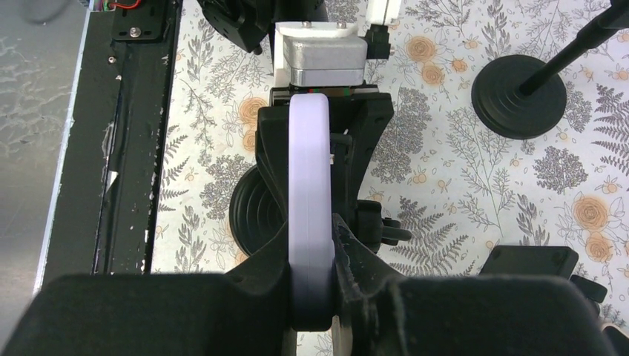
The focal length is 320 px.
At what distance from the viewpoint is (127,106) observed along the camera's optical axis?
0.424 meters

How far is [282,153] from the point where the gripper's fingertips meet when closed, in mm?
92

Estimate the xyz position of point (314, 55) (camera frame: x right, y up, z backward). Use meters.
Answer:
(-0.002, 0.065, -0.166)

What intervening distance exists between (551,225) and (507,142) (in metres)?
0.110

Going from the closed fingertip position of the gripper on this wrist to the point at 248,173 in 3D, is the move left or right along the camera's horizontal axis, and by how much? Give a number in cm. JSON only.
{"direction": "left", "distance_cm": 6.6}

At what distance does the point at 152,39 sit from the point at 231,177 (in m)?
0.227

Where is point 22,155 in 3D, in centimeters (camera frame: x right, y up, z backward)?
(-38.2, 3.4, -41.1)

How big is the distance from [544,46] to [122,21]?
0.577 metres

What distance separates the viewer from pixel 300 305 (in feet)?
0.289

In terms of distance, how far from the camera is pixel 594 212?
37.5cm

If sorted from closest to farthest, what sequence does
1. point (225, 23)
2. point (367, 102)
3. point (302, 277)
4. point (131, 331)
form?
point (131, 331), point (302, 277), point (367, 102), point (225, 23)

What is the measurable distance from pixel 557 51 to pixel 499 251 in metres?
0.286

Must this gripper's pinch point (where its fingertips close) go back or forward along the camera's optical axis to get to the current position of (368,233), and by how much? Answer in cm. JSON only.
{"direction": "forward", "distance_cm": 3.6}

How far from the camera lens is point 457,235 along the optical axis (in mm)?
374

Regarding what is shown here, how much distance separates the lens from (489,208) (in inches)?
14.97

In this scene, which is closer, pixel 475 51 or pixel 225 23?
pixel 225 23

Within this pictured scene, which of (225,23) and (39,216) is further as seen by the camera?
(39,216)

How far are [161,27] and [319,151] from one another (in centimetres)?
45.5

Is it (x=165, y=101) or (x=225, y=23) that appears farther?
(x=165, y=101)

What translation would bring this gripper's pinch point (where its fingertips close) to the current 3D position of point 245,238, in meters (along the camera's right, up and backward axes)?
(-0.068, -0.036, -0.155)

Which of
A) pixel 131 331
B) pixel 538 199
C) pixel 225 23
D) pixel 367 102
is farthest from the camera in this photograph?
pixel 538 199

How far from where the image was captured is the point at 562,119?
0.402 metres

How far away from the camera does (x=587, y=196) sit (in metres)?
0.380

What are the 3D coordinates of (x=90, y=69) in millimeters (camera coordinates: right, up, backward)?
(-311, 154, -435)

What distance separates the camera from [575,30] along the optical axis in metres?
0.429

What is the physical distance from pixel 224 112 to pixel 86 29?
0.803ft

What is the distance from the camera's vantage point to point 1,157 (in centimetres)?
41.2
